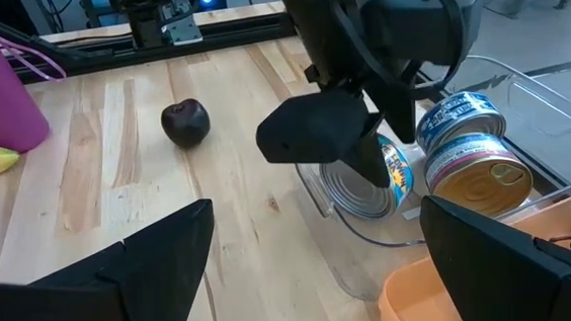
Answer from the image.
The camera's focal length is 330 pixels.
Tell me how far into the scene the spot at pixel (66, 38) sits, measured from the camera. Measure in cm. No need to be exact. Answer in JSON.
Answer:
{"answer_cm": 62}
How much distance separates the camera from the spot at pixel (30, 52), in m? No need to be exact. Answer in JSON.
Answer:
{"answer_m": 0.53}
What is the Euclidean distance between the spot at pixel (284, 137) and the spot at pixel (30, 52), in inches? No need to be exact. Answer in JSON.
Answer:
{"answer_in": 22}
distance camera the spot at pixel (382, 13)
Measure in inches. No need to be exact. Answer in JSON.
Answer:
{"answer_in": 8}
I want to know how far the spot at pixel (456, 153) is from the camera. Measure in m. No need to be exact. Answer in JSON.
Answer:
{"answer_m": 0.29}
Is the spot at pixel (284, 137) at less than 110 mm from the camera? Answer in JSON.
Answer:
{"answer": false}
